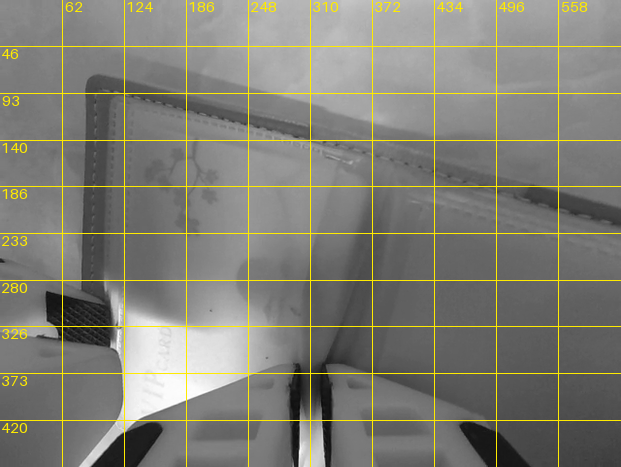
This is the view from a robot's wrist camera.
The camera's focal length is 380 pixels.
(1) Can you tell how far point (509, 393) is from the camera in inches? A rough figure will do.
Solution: 3 inches
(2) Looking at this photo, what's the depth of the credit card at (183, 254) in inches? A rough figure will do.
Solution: 4 inches
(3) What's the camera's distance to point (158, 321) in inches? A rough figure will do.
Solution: 4 inches
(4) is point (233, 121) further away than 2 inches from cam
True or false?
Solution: True
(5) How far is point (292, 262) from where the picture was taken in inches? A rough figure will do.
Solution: 3 inches
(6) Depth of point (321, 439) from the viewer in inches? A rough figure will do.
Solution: 3 inches
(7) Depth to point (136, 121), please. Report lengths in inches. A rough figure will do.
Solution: 4 inches
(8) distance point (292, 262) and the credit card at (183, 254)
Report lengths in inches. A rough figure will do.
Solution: 1 inch
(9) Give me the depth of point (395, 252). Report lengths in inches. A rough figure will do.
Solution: 3 inches
